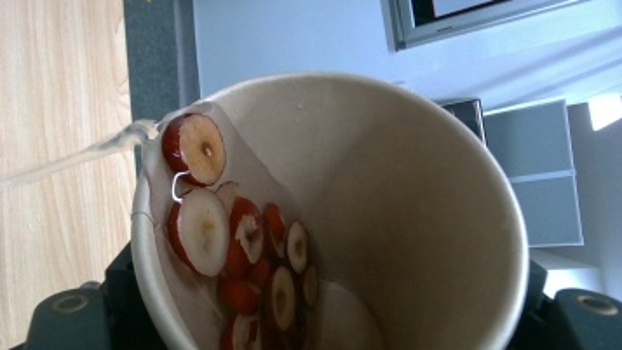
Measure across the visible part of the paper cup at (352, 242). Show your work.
Actual span ≈ 7.3 cm
Opposite edges: (133, 242), (527, 242)
Apparent span = 527 − 133 = 394 px
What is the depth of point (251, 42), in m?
1.57
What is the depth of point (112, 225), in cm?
44.0
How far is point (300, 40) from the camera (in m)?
1.49
